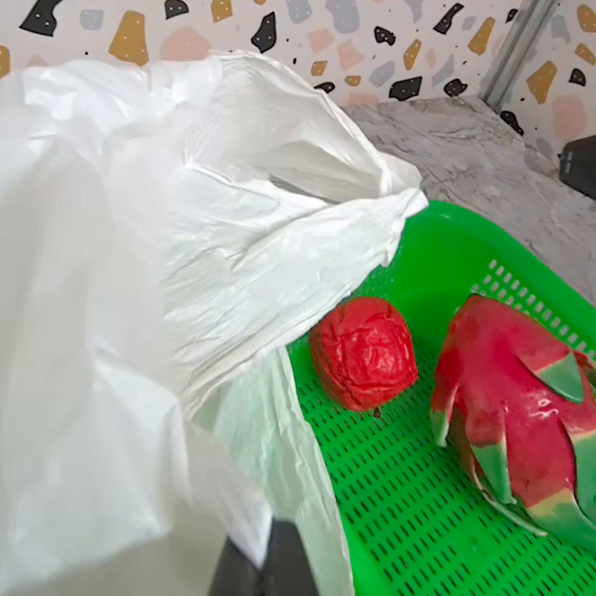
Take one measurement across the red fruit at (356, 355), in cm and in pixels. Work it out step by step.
Physical span ≈ 6.5 cm
Edge pixels: (318, 373), (409, 333)
Span in pixels = √((409 − 318)² + (373 − 333)²) = 99 px
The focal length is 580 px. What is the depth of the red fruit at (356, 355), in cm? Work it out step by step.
Distance from the camera = focal length × physical span ÷ span in pixels = 580 × 6.5 ÷ 99 = 38.1 cm
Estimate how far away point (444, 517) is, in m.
0.374
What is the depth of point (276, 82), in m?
0.212
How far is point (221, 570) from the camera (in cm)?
8.2
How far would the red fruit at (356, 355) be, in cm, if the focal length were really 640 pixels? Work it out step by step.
Distance from the camera = focal length × physical span ÷ span in pixels = 640 × 6.5 ÷ 99 = 42.0 cm
